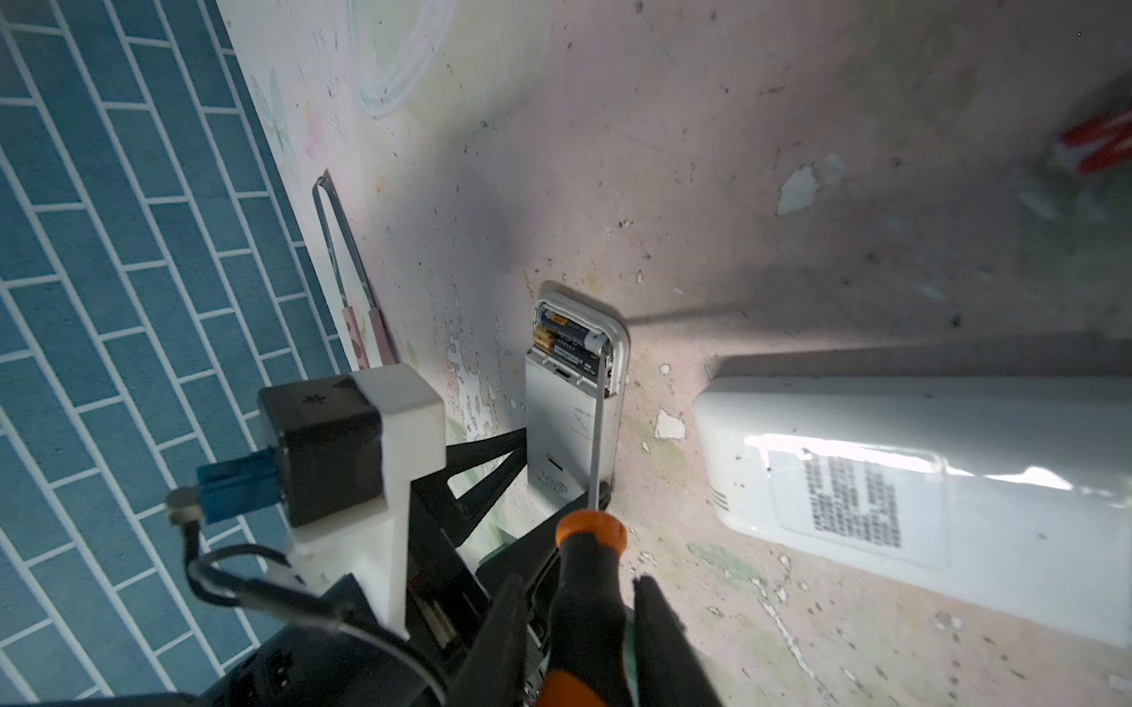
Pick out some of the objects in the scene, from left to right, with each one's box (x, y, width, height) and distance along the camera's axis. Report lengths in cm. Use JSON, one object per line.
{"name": "battery", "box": [534, 326, 65, 56], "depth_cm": 19.0}
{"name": "battery", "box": [537, 307, 71, 49], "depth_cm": 17.7}
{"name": "white plastic device", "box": [695, 378, 437, 269], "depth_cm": 8.6}

